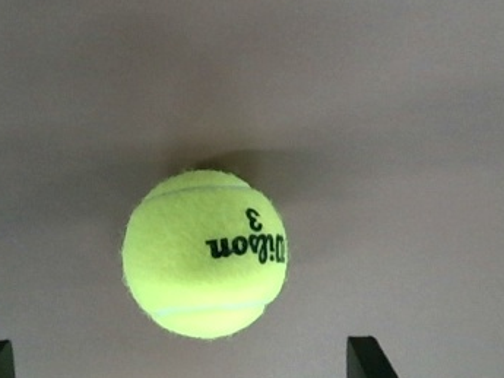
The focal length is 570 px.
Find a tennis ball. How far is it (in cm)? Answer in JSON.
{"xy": [203, 253], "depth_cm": 19.7}
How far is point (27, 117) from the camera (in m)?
0.23
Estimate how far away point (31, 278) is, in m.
0.28
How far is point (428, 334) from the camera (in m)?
0.30
